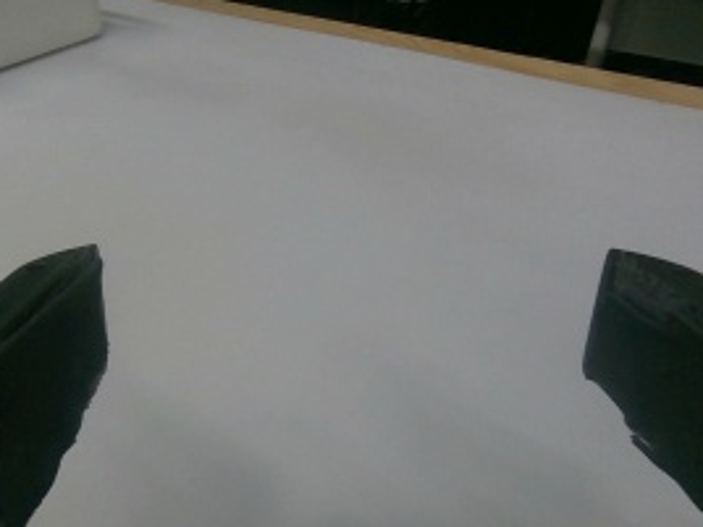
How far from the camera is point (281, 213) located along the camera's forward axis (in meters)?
0.27

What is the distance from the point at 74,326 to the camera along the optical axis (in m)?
0.08

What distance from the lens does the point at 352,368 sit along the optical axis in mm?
197

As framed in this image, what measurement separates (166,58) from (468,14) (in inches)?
59.52

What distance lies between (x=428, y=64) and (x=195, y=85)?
17.2cm

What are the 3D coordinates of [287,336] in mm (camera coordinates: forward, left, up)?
(206, 24, -26)

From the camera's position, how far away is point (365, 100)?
370 millimetres

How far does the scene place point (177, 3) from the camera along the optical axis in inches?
21.41

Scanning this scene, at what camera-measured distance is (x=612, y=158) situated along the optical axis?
318 mm

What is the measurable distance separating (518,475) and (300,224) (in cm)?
13.9

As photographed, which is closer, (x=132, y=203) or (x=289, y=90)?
(x=132, y=203)

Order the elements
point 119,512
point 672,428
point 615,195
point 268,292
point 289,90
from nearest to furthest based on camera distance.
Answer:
point 672,428 < point 119,512 < point 268,292 < point 615,195 < point 289,90

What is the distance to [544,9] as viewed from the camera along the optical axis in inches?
63.88

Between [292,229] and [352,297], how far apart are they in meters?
0.05

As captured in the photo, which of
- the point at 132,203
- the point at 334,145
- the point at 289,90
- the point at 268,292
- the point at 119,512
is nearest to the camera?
the point at 119,512

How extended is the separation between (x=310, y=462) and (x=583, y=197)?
0.636ft

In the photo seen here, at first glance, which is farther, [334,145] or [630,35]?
[630,35]

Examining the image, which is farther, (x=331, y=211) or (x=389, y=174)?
(x=389, y=174)

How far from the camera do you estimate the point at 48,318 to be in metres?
0.07

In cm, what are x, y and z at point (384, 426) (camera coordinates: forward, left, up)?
(18.0, -0.9, -5.0)

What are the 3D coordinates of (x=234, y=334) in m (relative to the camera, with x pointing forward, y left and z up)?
(0.205, 0.043, -0.026)

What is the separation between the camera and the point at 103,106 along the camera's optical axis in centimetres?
35.5

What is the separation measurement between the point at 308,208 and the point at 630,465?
162mm
